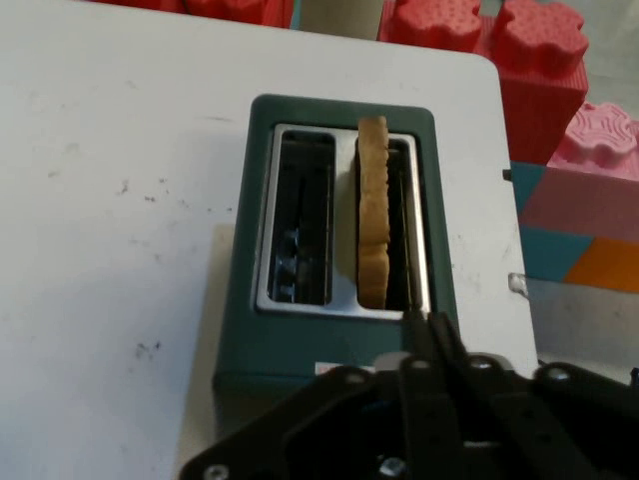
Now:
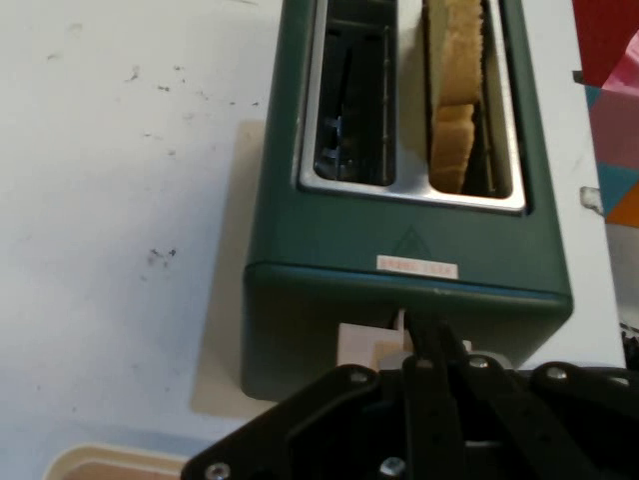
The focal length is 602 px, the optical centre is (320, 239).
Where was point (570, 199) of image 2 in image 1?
[500, 285]
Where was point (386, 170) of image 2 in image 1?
[327, 288]
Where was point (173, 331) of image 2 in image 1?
[158, 417]
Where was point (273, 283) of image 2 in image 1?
[235, 388]
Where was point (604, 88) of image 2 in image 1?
[549, 166]
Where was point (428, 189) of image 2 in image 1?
[357, 306]
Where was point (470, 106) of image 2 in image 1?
[385, 244]
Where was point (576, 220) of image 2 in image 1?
[505, 304]
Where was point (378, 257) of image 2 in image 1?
[316, 364]
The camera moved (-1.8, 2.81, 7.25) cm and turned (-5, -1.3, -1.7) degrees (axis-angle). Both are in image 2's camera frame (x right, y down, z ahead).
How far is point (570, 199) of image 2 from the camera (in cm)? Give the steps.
Same point in image 1: (500, 285)
Lens distortion: small
Corrected for the turn = (500, 285) rotated by (5, 1.3, 1.7) degrees = (514, 238)
Parallax in x = 514 - 570 = -56 px
Pixels from centre = 514 - 320 = 194 px
Depth = (focal length * move right - pixels from centre * move ahead) / parallax = (602 * (-1.8) - 194 * 7.25) / (-56) = (-1083.6 - 1406.5) / (-56) = -2490.1 / (-56) = 44.5 cm
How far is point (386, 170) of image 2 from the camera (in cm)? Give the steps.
Same point in image 1: (327, 288)
Lens distortion: small
Corrected for the turn = (327, 288) rotated by (5, 1.3, 1.7) degrees = (340, 236)
Parallax in y = 236 - 170 = 66 px
Pixels from centre = 236 - 239 = -3 px
Depth = (focal length * move down - pixels from centre * move ahead) / parallax = (602 * 2.81 - (-3) * 7.25) / 66 = (1691.62 - (-21.75)) / 66 = 1713.37 / 66 = 26.0 cm
